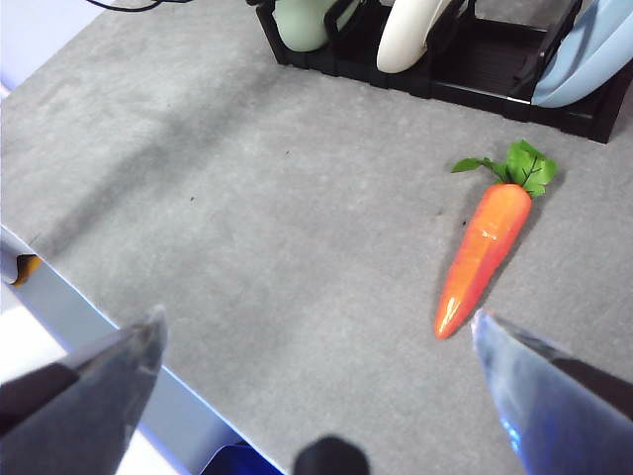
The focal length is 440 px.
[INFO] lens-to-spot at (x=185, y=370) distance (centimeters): 40.7
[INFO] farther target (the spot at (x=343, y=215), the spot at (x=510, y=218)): spot at (x=343, y=215)
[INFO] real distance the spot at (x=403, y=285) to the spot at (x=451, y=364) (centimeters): 7.7
